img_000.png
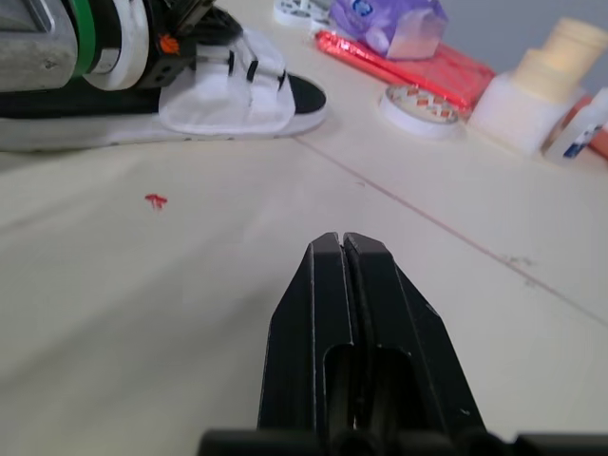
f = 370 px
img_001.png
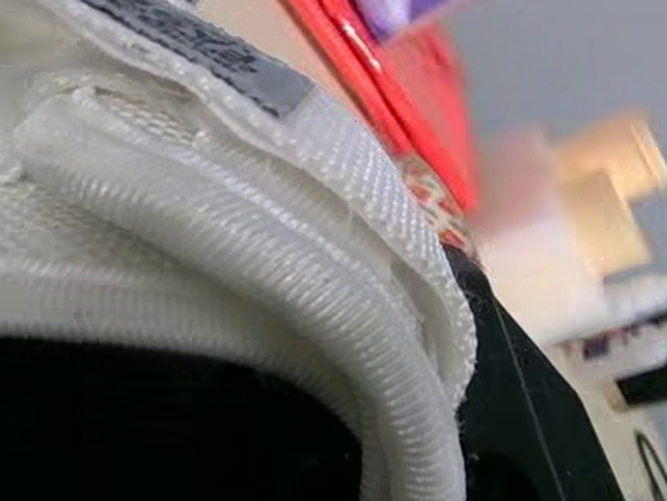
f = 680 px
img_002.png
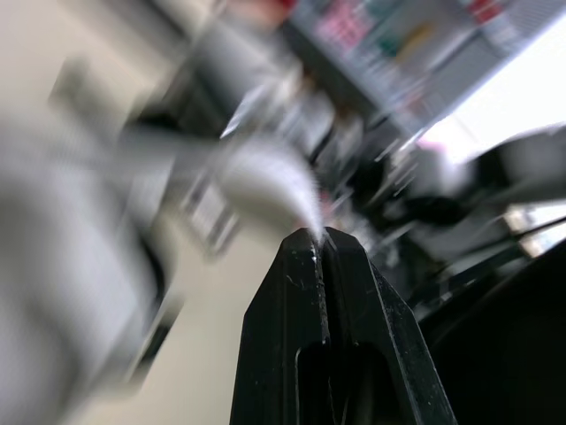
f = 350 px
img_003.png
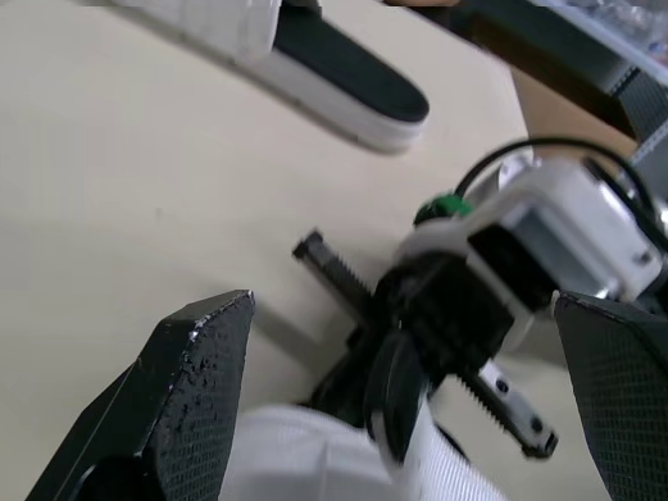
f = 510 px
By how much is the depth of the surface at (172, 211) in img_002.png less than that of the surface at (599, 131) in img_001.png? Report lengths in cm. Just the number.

16.5

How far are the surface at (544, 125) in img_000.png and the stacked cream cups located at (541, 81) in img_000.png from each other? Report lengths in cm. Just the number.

4.8

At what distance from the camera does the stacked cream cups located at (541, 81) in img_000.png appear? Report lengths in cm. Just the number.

40.4

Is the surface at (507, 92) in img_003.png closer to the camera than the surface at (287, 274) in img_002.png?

No.

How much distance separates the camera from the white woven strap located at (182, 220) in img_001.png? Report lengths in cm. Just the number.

5.2

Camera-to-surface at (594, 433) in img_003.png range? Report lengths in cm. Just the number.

8.4

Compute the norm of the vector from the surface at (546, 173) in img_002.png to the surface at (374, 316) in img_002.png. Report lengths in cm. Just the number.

29.2

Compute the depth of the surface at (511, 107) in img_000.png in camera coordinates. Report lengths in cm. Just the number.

41.1

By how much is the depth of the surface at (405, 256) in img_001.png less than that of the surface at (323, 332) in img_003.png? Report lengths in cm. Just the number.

17.4

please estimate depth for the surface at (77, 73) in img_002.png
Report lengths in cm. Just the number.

25.9

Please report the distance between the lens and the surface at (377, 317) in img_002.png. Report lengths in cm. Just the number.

6.1

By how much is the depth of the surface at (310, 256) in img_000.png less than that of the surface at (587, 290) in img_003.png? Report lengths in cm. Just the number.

7.4

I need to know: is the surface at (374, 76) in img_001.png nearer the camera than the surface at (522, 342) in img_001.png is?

No.

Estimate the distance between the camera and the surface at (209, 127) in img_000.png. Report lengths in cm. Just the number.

27.2

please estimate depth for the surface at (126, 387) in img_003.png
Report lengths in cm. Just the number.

6.6

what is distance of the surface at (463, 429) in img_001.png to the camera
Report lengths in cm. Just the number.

6.2

